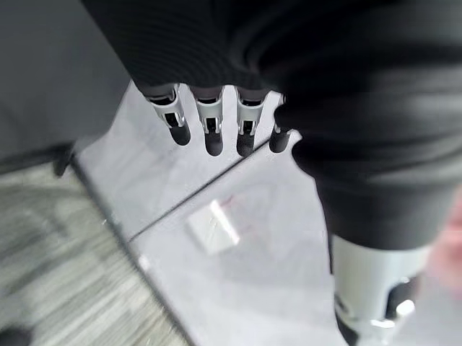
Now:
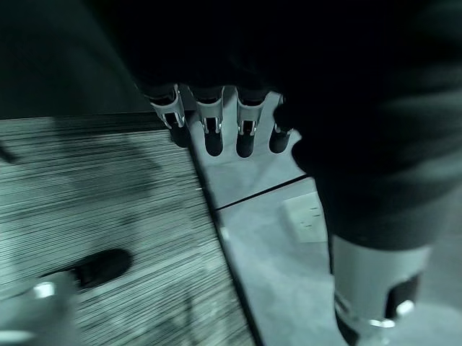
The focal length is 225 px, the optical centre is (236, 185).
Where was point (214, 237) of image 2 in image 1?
[132, 270]
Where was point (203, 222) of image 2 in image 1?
[117, 258]
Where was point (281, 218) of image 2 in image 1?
[190, 235]
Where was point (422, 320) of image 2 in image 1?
[312, 291]
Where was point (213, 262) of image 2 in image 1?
[137, 297]
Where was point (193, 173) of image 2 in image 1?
[92, 208]
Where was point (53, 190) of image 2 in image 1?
out of view
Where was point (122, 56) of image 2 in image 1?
on the gripper
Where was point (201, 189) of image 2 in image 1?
[105, 224]
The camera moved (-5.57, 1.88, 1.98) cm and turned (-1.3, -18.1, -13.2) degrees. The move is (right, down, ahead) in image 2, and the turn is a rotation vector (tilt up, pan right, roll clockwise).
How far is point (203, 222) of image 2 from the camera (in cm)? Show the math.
In image 1: (117, 258)
Lens distortion: small
Without the rotation = (117, 258) rotated by (1.3, 18.1, 13.2) degrees = (186, 227)
Disparity in x = 186 − 203 = -17 px
Pixels from centre = 186 − 236 = -50 px
Depth = (focal length × move right − pixels from centre × move ahead) ÷ disparity = (225 × (-5.57) − (-50) × 1.98) ÷ (-17) = (-1253.25 − (-99)) ÷ (-17) = -1154.25 ÷ (-17) = 67.9 cm
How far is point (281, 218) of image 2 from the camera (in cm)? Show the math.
In image 1: (190, 235)
Lens distortion: small
Without the rotation = (190, 235) rotated by (1.3, 18.1, 13.2) degrees = (252, 225)
Disparity in x = 252 − 281 = -29 px
Pixels from centre = 252 − 236 = 16 px
Depth = (focal length × move right − pixels from centre × move ahead) ÷ disparity = (225 × (-5.57) − 16 × 1.98) ÷ (-29) = (-1253.25 − 31.68) ÷ (-29) = -1284.93 ÷ (-29) = 44.3 cm
